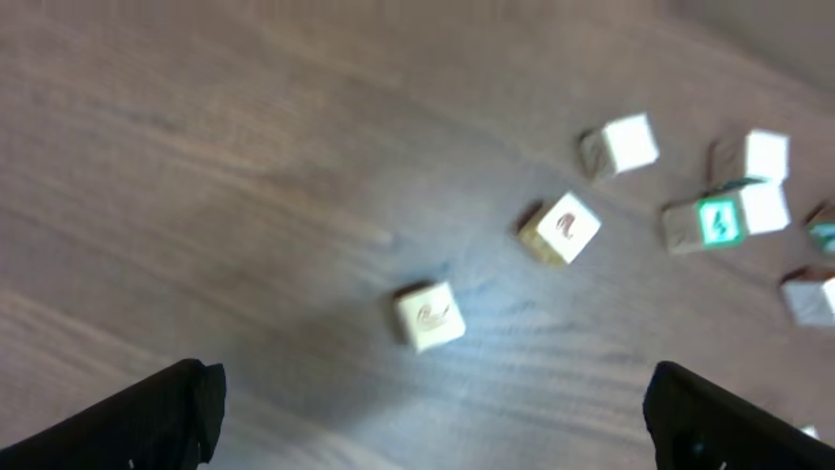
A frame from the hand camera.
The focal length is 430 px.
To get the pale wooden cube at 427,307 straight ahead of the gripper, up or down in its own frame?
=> down
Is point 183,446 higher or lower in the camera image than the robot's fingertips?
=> lower
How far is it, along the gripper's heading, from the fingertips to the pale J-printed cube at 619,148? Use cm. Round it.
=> ~19 cm
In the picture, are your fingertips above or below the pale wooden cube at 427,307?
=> below
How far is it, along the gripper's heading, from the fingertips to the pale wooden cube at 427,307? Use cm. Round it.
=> ~12 cm
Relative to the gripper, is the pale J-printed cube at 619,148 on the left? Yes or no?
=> no
